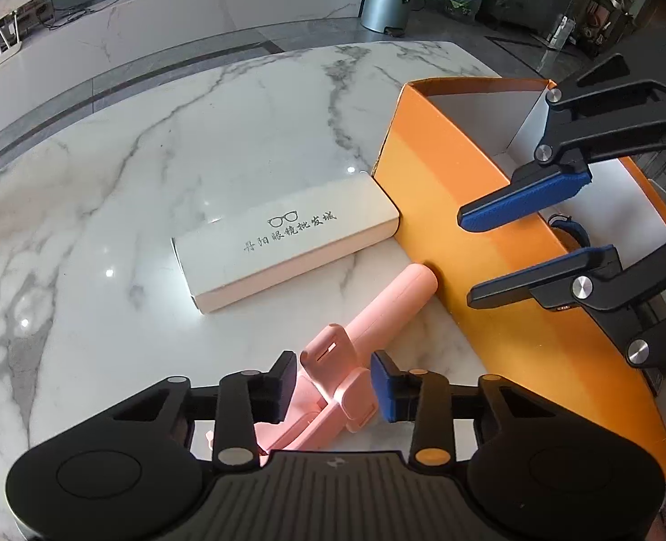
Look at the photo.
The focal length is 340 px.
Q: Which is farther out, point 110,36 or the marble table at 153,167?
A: point 110,36
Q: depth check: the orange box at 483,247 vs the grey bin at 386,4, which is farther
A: grey bin
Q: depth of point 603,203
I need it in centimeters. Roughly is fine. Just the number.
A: 26
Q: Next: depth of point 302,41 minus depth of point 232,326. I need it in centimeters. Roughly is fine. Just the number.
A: 106
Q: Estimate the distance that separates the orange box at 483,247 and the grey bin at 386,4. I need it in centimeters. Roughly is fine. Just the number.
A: 169
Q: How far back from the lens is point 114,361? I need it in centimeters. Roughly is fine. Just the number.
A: 15
